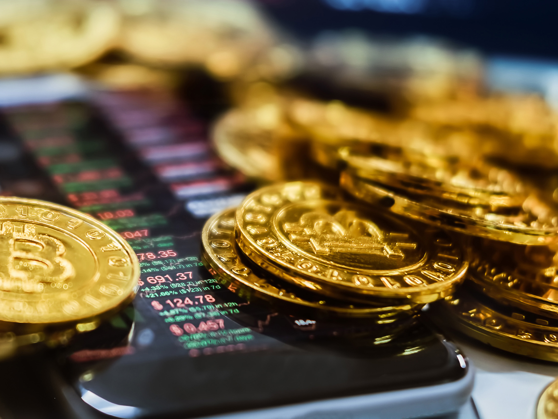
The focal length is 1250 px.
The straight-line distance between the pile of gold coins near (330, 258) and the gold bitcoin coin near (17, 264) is 2.1 in.
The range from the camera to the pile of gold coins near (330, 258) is 8.5 in.
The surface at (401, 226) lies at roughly 9.1 in from the camera.
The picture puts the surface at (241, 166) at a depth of 10.5 in.
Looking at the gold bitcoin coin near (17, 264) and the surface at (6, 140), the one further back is the surface at (6, 140).
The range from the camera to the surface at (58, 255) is 8.2 in.
